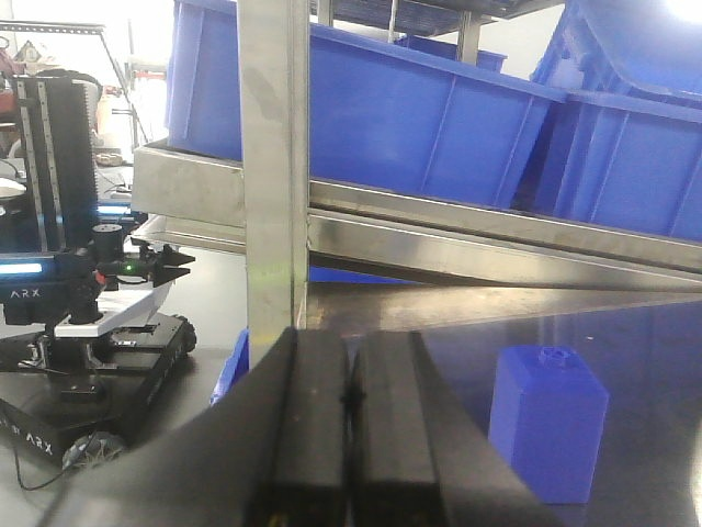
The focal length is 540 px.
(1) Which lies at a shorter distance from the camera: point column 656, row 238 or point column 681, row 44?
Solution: point column 656, row 238
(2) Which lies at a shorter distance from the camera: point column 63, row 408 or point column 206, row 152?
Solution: point column 206, row 152
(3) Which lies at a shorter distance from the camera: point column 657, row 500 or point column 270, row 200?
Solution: point column 657, row 500
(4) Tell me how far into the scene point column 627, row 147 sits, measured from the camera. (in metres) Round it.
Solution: 0.59
